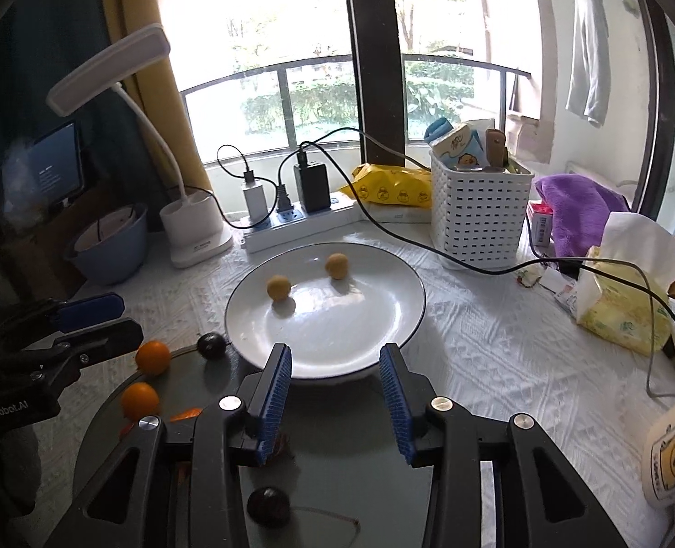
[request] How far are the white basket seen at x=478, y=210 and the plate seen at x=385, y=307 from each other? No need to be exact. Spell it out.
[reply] thirteen centimetres
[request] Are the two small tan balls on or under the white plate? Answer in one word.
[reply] On
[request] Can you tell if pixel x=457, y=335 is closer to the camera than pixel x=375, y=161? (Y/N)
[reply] Y
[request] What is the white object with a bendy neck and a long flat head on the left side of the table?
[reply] A desk lamp
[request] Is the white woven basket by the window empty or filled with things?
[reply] Filled with things
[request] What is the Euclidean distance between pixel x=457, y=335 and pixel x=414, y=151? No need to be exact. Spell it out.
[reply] one hundred eighty-five centimetres
